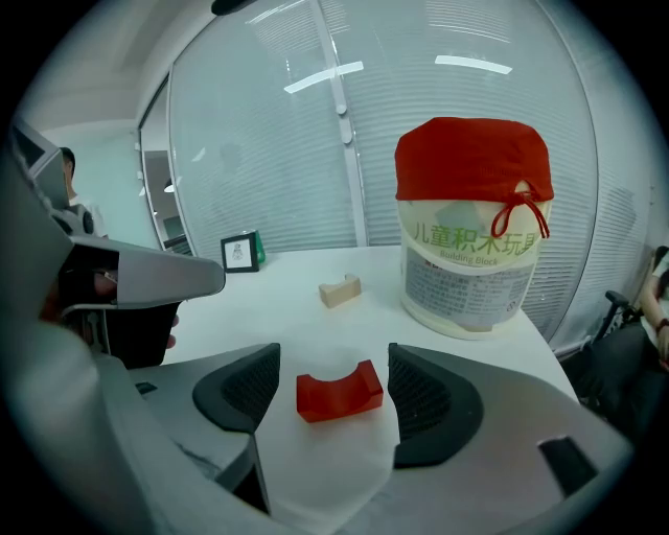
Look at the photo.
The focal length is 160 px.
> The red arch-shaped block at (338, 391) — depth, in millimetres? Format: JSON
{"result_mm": 104}
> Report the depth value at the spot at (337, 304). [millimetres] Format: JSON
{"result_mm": 231}
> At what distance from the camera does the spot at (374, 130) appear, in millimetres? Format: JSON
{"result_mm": 358}
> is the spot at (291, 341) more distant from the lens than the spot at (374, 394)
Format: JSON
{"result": true}
